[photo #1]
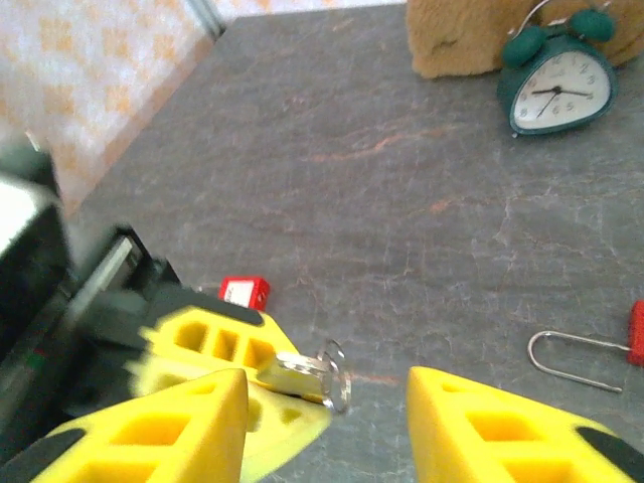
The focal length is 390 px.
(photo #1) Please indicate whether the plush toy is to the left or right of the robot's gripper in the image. Right.
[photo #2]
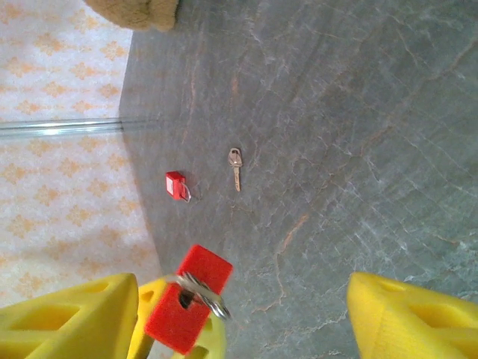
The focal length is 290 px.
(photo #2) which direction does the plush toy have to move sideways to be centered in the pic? Right.
